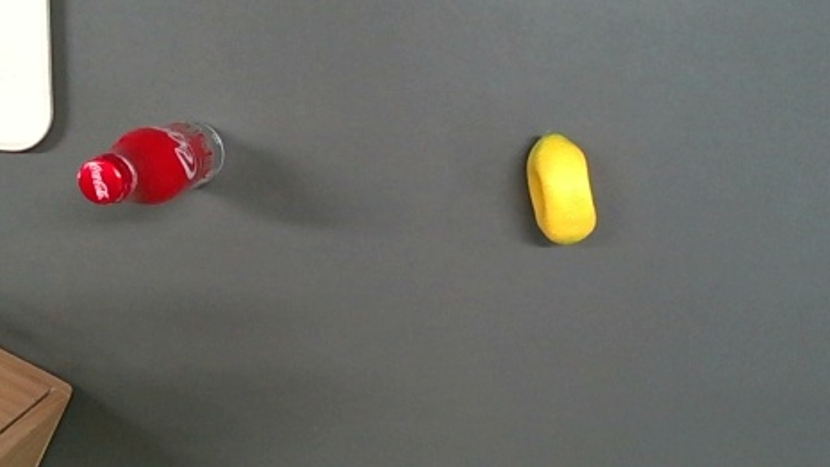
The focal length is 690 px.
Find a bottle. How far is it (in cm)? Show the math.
Position in the image: (154, 163)
Opposite edges: (149, 128), (152, 202)
Size in the image = sqrt((152 - 149)^2 + (202 - 128)^2) = 74 px
Real size: about 5.0 cm
Depth = focal length * real size / size in the image = 690 * 5.0 / 74 = 46.6 cm
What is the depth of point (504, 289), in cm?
57.4
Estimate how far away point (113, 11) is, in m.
0.532
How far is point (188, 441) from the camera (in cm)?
62.1
